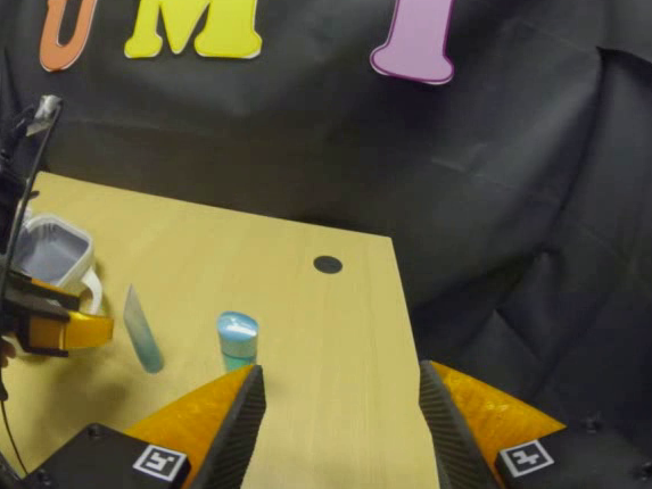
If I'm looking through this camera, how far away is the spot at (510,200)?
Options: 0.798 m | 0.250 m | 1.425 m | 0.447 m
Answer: 0.798 m
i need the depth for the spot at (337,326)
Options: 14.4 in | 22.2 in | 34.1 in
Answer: 22.2 in
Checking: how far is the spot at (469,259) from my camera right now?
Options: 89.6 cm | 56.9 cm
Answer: 89.6 cm
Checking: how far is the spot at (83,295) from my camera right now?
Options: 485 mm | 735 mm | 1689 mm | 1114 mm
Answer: 485 mm
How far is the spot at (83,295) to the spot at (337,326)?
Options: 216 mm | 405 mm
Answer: 405 mm
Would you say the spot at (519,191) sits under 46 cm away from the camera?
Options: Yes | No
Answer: No
